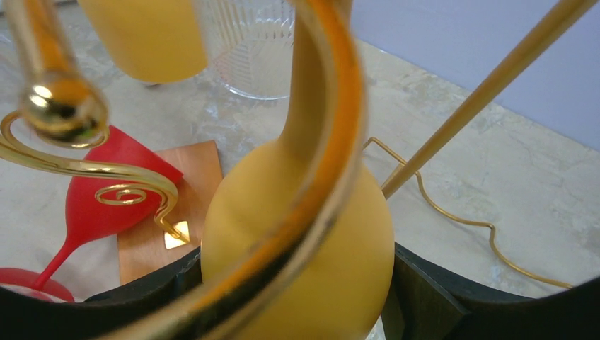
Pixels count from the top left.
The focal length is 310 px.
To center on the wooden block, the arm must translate left.
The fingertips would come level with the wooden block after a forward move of 7.3cm.
